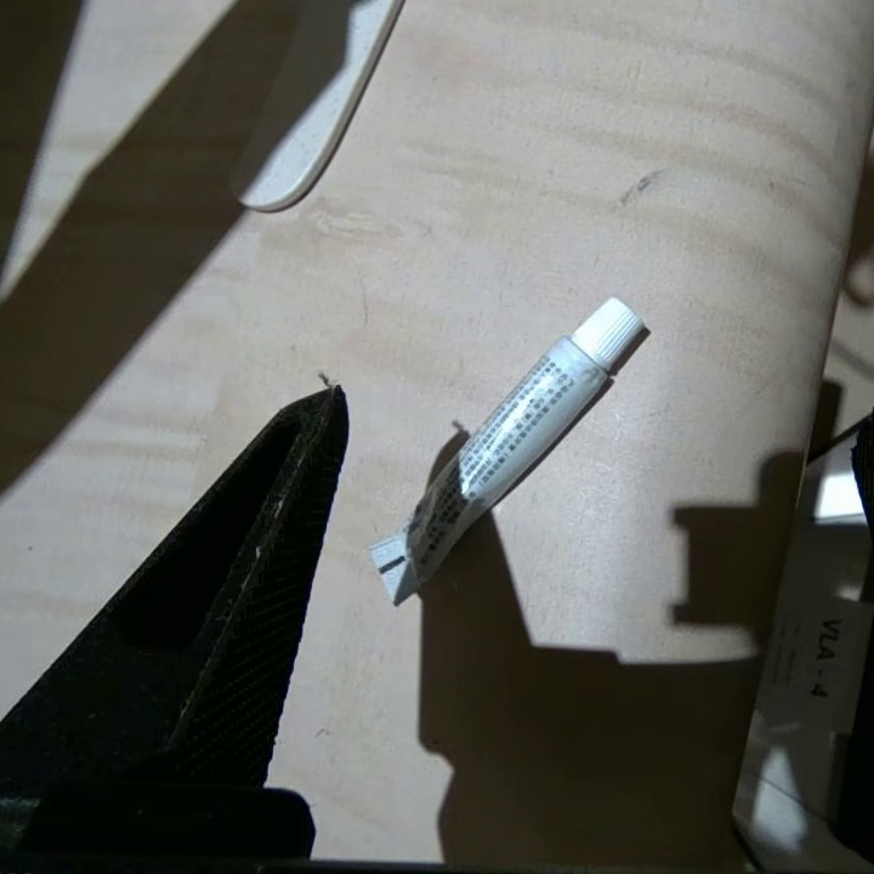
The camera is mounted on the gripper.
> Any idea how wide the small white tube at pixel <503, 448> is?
1.3 cm
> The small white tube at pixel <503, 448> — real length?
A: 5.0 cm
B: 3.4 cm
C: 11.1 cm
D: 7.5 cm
D
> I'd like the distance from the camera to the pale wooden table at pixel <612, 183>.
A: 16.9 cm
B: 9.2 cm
A
